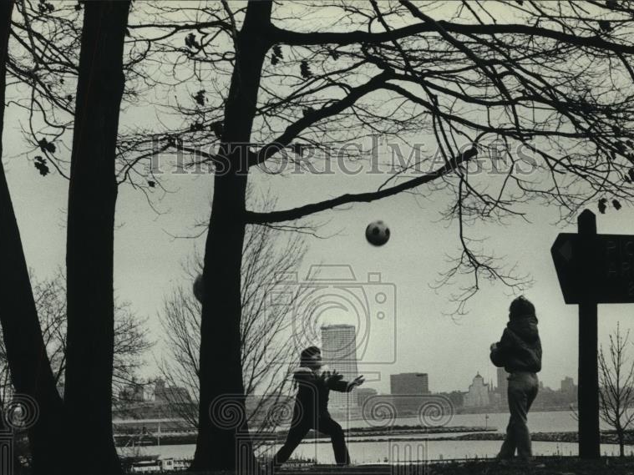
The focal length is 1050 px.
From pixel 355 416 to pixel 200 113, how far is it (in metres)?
5.30

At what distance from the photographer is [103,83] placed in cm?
1041

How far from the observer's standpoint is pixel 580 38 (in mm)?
11756

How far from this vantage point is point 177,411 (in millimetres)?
41769

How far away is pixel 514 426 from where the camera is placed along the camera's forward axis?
11393 millimetres

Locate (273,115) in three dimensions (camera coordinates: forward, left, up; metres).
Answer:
(14.36, 0.59, 1.67)

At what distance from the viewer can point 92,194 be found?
33.9 ft

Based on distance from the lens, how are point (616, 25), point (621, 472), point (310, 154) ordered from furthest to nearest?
point (310, 154) → point (616, 25) → point (621, 472)

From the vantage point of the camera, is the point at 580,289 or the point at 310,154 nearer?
the point at 580,289

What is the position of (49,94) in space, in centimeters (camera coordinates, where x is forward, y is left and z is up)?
(1420, 361, 193)

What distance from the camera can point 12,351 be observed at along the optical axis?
10.6 meters

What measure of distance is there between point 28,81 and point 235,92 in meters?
3.04

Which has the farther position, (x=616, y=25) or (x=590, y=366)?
(x=616, y=25)

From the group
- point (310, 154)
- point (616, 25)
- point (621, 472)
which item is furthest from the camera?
point (310, 154)

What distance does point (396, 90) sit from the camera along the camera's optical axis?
1403 cm

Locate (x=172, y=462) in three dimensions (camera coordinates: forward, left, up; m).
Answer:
(25.69, 3.54, -5.52)

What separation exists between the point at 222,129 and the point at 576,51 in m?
4.54

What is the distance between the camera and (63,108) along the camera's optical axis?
47.0ft

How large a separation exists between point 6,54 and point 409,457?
6.42m

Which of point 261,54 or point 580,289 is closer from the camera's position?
point 580,289

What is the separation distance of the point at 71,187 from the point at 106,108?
2.83ft

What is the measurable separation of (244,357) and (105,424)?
25.4 m

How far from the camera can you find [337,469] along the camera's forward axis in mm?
10686
